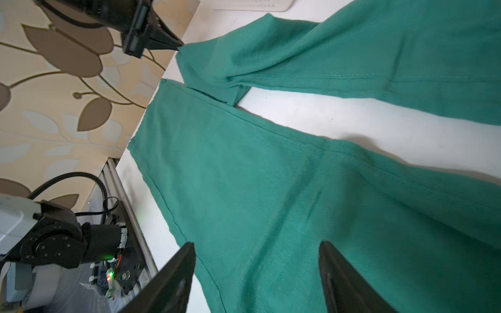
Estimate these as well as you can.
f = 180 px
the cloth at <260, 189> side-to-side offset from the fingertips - 0.009 meters to the right
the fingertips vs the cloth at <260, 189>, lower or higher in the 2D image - lower
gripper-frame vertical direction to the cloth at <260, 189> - down
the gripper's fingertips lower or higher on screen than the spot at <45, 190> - lower
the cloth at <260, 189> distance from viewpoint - 0.222 meters
